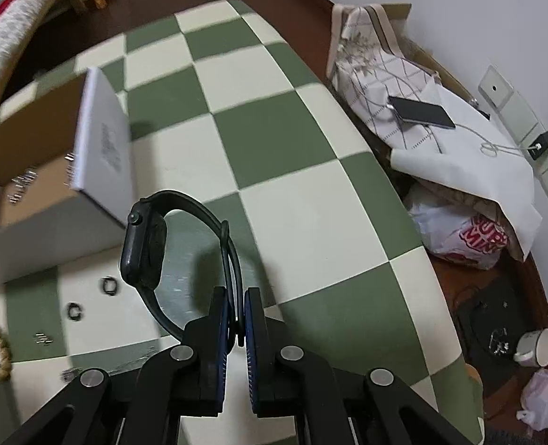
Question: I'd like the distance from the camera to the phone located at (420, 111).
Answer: 20.9 inches

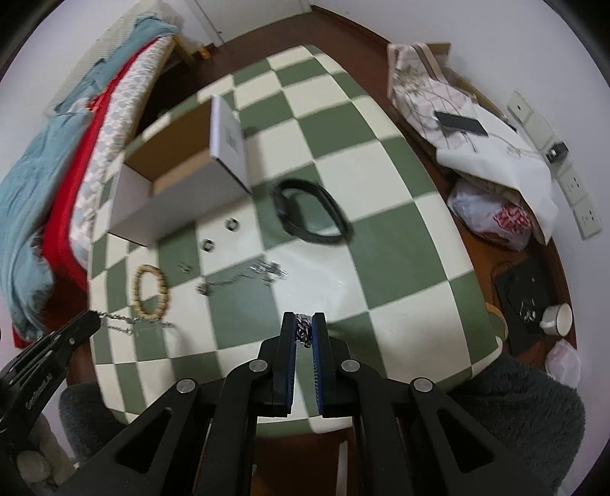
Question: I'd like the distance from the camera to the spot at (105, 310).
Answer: 11.1 inches

